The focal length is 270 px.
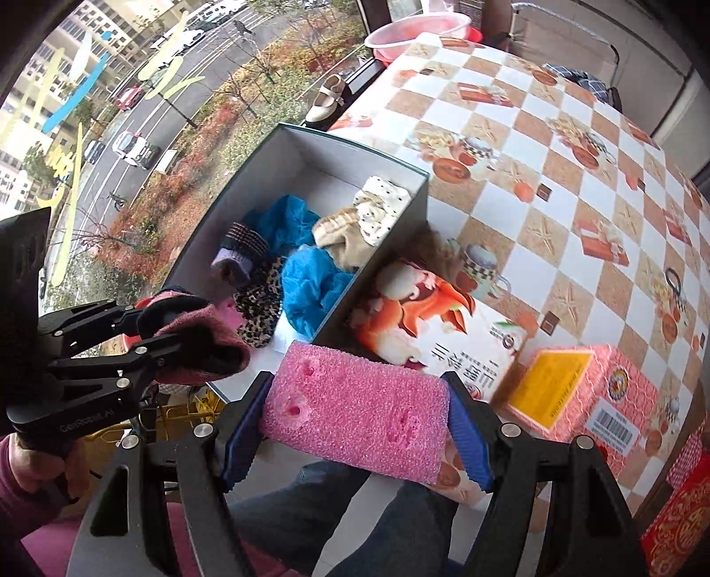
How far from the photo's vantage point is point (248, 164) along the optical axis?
28.3cm

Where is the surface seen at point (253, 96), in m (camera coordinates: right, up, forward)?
(-0.751, 1.482, 1.440)

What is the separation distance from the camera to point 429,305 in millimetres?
237

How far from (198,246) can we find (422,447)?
32.5 cm

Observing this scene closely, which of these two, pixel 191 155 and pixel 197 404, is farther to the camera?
pixel 191 155

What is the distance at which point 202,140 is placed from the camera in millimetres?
1471

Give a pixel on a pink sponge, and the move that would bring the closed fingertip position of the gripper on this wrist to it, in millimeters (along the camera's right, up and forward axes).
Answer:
(355, 417), offset (-2, -5, -36)

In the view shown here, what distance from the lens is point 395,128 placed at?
0.351 metres

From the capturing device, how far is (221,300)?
0.362m

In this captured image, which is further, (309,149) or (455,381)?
(309,149)

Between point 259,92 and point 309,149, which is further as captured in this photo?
point 259,92

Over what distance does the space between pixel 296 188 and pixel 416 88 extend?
0.910ft

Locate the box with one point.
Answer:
(400, 231)

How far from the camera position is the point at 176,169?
1.486m

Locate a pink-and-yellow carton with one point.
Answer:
(581,391)

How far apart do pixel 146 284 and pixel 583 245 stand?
1.990m

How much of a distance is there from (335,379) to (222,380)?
0.694 feet

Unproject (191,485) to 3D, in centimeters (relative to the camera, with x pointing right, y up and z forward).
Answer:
(-4.2, -4.6, 4.9)

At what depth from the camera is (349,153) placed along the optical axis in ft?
0.886

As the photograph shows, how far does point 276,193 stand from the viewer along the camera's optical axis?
14.07 inches
